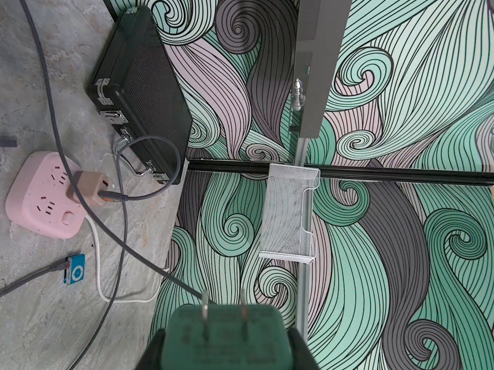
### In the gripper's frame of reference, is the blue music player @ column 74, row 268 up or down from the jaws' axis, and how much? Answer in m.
down: 0.182

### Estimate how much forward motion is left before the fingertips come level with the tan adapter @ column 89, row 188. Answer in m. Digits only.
0.247

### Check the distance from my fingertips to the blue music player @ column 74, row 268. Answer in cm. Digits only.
38.5

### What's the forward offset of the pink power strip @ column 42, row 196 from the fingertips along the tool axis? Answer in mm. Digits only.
217

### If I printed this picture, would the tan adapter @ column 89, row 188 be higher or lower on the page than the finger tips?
Higher.

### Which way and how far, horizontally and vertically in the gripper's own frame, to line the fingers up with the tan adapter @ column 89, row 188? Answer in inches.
left: 7.5, down: 2.2

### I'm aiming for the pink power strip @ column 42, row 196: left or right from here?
left

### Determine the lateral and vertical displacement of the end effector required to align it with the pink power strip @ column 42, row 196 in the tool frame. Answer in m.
left: 0.232, down: 0.051

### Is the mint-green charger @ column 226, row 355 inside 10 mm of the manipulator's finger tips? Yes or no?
No.

